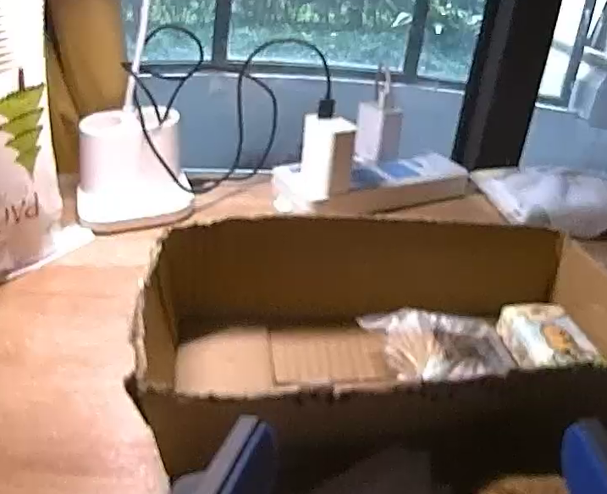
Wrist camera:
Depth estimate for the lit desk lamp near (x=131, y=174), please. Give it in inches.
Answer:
17 in.
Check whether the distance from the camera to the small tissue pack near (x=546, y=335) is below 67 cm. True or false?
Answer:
True.
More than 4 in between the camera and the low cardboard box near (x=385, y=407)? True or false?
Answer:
True.
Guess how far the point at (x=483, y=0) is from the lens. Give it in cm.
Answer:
58 cm.
